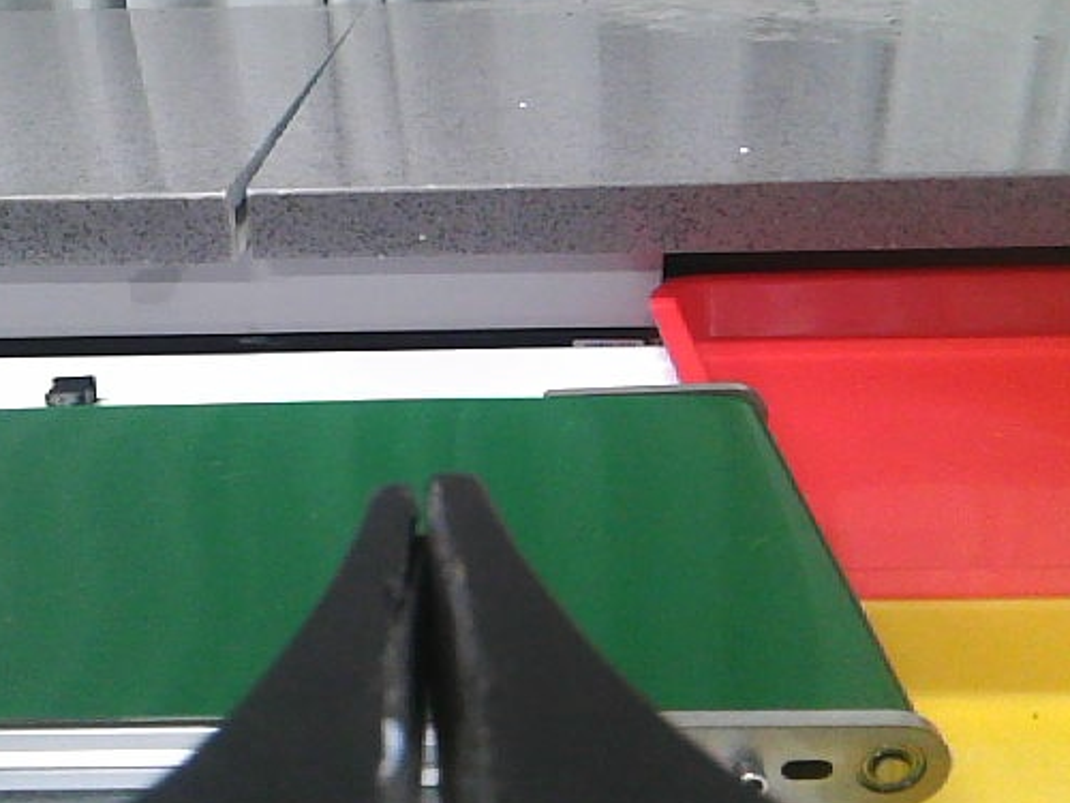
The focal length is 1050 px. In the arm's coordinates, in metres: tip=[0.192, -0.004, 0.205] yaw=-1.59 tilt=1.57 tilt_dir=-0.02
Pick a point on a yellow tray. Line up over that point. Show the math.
Yellow tray: pixel (1009, 675)
Where the gripper would land: below the image
Gap right in the image ≈ 0.178 m
Gap up in the image ≈ 0.175 m
Image right, in the arm's axes = (cos(yaw), sin(yaw)) = (cos(-1.59), sin(-1.59)) = (-0.019, -1.000)
Image up, in the arm's axes = (-sin(yaw), cos(yaw)) = (1.000, -0.019)
Move = gap right × image right + gap up × image up = 0.178 × (-0.019, -1.000) + 0.175 × (1.000, -0.019) = (0.172, -0.181) m
Goal = tip + move = (0.192, -0.004) + (0.172, -0.181) = (0.364, -0.185) m
Length of the move = √(0.172² + (-0.181)²) = 0.250 m
Lined up before the move (within 0.02 m)? 0.250 ≥ 0.02, so no
